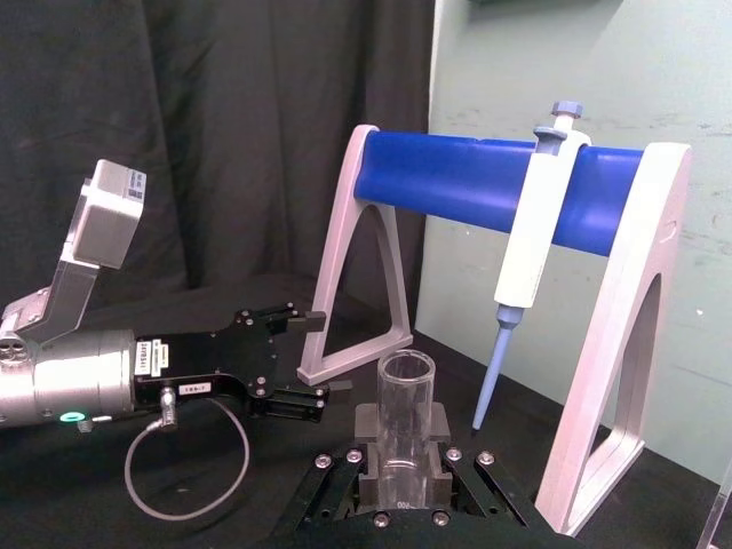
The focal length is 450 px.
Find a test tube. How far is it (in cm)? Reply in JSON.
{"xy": [407, 368], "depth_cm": 14.4}
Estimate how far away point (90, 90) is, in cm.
59.1
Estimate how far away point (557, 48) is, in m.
0.702
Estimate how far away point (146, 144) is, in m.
0.654
